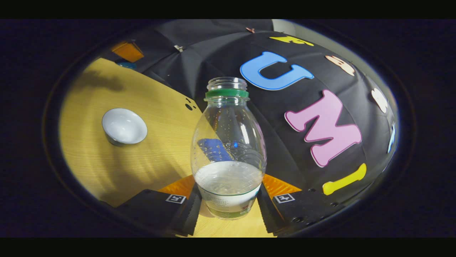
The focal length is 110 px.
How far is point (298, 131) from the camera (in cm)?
42.5
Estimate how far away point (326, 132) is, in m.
0.380
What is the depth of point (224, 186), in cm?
7.7
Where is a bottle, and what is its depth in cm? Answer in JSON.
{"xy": [228, 148], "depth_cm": 7.6}
